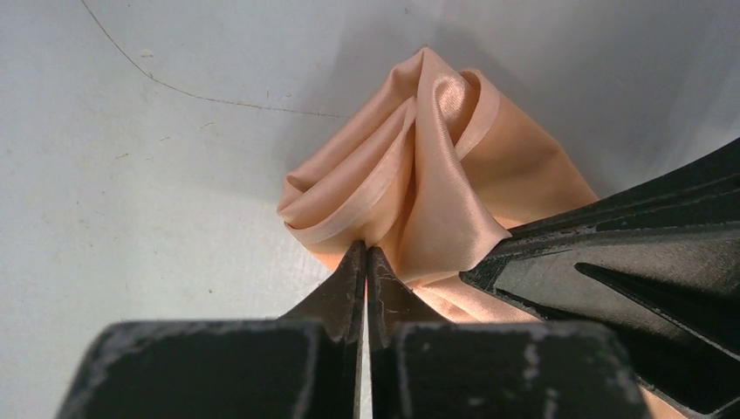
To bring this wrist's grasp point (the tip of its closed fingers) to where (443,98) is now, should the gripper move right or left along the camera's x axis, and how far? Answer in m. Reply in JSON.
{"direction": "right", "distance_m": 0.025}

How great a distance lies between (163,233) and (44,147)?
0.169ft

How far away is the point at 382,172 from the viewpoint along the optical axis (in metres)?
0.127

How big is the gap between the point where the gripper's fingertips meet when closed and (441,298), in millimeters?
42

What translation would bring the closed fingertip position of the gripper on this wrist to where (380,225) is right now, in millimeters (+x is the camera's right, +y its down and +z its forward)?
(5, -12, -13)

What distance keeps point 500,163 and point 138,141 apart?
136 millimetres

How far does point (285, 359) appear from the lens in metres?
0.032

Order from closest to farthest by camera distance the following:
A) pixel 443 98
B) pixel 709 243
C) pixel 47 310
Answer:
pixel 709 243 < pixel 443 98 < pixel 47 310

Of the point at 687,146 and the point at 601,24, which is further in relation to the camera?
the point at 687,146

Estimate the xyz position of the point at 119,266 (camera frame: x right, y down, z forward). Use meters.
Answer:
(-0.110, 0.024, 0.162)

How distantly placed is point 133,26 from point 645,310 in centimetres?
18.7

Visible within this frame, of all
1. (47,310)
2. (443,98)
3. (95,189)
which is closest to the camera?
(443,98)

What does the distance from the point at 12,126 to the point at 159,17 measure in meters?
0.069

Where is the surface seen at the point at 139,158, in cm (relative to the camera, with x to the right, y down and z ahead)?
(-9.0, -2.0, 14.4)

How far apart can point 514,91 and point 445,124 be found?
1.70 inches

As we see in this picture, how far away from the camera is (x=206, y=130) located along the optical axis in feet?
0.464

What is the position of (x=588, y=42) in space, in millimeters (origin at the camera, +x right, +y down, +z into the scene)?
(81, -63, 139)

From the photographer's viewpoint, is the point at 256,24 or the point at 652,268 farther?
the point at 256,24

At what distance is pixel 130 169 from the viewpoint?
145mm

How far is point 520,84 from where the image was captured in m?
0.144

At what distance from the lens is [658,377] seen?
11.2cm

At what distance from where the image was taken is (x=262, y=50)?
132 millimetres

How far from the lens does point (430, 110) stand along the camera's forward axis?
11.9cm

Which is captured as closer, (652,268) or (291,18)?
(652,268)

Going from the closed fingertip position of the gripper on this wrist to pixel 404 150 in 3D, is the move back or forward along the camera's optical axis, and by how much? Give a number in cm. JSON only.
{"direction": "back", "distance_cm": 2.2}

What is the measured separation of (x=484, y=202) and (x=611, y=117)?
0.065 m

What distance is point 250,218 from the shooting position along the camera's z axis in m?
0.158
